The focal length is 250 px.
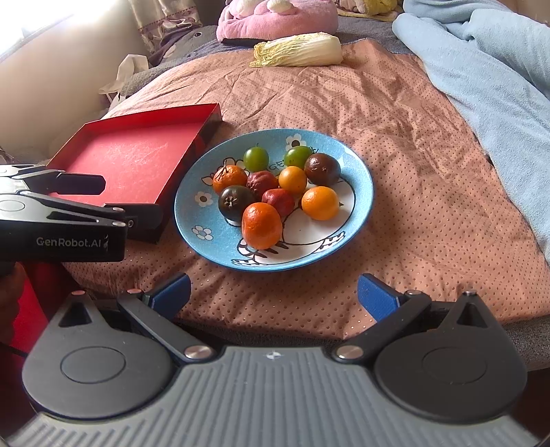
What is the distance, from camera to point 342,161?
281 mm

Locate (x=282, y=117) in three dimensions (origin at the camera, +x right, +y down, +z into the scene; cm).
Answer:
(1.2, -14.7, 36.6)

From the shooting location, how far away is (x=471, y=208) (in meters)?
0.218

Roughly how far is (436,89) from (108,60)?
5.356 feet

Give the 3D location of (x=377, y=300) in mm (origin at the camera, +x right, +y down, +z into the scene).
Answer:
(47, 38, 106)

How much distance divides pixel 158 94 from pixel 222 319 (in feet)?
1.687

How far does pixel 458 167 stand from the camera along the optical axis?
26.6 cm

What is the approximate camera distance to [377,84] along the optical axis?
1.306 feet

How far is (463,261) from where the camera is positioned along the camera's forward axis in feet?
0.612

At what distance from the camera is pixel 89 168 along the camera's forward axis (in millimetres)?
360

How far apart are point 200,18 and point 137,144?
1567 millimetres

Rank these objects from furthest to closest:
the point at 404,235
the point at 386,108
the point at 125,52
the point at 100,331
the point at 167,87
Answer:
the point at 125,52
the point at 167,87
the point at 386,108
the point at 404,235
the point at 100,331

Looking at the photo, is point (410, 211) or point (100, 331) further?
point (410, 211)

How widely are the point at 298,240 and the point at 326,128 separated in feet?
0.589

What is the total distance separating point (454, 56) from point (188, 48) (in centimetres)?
127.7

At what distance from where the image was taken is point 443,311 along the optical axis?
0.240ft

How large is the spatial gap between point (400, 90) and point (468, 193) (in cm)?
25.7

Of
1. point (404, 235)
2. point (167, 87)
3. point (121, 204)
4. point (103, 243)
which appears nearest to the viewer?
point (103, 243)

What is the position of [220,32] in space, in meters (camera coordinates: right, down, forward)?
(-0.161, -0.552, 0.620)

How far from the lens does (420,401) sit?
35mm

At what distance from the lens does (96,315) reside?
63 mm

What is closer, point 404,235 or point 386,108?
point 404,235
